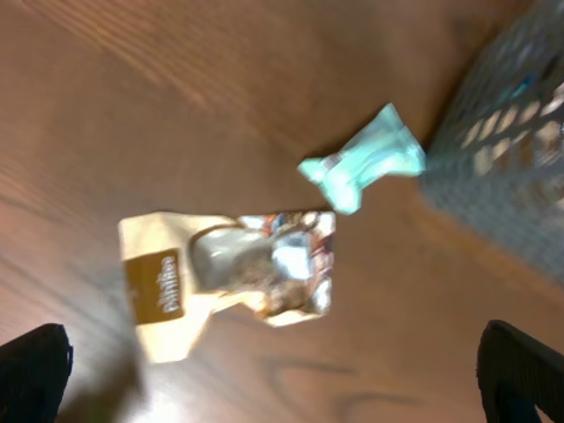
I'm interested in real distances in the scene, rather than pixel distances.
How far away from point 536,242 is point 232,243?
29.4 cm

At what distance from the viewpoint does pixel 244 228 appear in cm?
42.0

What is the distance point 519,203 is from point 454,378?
0.26m

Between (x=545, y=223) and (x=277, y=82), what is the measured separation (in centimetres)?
29.1

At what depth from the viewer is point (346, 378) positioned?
43.9 cm

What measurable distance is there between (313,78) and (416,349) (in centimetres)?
33.9

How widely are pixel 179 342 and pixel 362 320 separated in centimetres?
20.8

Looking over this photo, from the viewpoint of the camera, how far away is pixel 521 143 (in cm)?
27.8

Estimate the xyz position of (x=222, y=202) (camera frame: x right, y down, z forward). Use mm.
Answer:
(-66, -10, 419)

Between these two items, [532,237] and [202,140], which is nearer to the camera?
[532,237]

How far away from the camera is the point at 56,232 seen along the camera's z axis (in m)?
0.38

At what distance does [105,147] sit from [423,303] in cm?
40.3

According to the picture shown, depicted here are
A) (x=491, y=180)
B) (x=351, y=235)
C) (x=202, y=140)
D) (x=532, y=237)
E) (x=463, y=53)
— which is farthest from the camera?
(x=463, y=53)

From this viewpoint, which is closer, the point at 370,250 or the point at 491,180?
the point at 491,180

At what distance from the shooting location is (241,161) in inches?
16.76

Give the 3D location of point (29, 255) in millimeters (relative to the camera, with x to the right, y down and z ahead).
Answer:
(-263, 46, 375)

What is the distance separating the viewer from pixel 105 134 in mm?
397

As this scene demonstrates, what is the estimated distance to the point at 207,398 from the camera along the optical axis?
40.6cm

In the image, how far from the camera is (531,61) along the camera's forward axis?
0.32 m

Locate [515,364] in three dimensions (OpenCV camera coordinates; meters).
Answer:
(0.049, 0.033, 0.084)

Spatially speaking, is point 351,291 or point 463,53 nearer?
point 351,291

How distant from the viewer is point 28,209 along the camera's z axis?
37.7cm

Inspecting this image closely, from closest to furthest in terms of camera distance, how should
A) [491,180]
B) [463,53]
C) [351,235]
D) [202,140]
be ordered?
[491,180] → [202,140] → [351,235] → [463,53]
